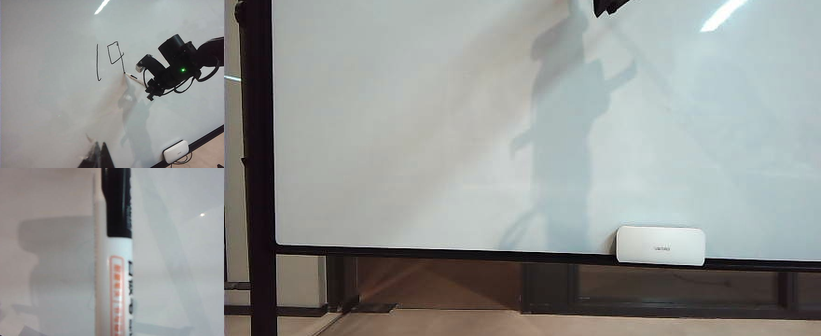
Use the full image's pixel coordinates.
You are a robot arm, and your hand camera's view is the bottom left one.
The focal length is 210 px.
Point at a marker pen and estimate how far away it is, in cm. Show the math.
Pixel: (115, 290)
Opposite edges: (95, 263), (132, 262)
Size in pixels = √((132 − 95)² + (263 − 262)²) = 37 px
True size ≈ 1.4 cm
Depth = focal length × true size ÷ size in pixels = 210 × 1.4 ÷ 37 = 7.9 cm
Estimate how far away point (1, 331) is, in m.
0.402
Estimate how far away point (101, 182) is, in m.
0.080
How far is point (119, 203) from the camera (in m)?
0.080
